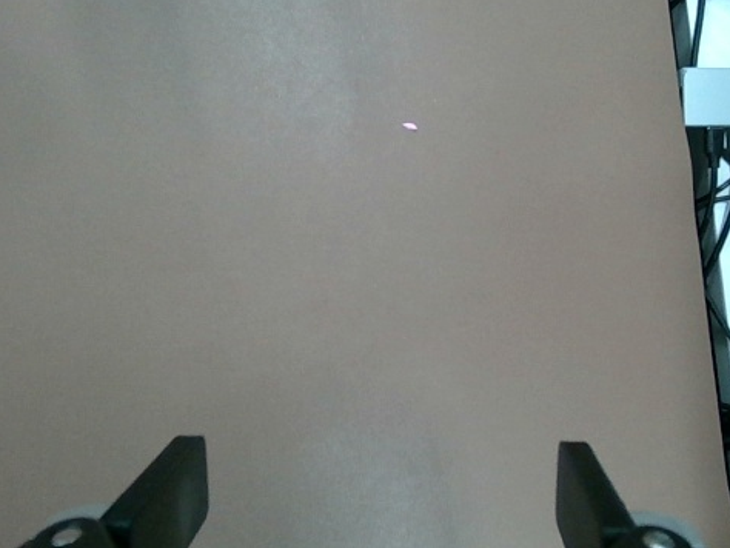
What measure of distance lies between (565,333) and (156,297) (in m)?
0.252

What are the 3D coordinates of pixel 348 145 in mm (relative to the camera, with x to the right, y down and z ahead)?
(-9, -77, 357)

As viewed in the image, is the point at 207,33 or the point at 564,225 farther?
the point at 564,225

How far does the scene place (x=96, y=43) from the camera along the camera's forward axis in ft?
1.116

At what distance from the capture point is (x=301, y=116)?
1.158ft

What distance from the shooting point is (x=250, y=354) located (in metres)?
0.363

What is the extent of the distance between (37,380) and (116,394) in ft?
0.139

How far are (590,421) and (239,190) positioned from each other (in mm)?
267

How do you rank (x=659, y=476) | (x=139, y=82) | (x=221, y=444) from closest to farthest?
(x=139, y=82)
(x=221, y=444)
(x=659, y=476)

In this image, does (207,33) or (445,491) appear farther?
(445,491)

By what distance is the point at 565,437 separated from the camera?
1.263 ft

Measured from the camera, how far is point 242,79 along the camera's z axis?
34.8cm

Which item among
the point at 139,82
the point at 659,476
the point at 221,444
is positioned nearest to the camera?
the point at 139,82

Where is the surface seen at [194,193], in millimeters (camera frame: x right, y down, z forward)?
(-97, -47, 352)

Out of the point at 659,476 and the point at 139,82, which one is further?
the point at 659,476

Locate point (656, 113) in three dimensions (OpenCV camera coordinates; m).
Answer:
(0.192, -0.106, 0.371)

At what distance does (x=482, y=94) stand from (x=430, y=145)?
4.6cm

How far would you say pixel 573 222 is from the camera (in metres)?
0.373

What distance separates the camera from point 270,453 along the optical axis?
369mm

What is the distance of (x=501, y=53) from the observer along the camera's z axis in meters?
0.359

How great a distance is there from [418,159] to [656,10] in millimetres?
188

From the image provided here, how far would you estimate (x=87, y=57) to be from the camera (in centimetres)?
34.0

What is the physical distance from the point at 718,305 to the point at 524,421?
166 mm
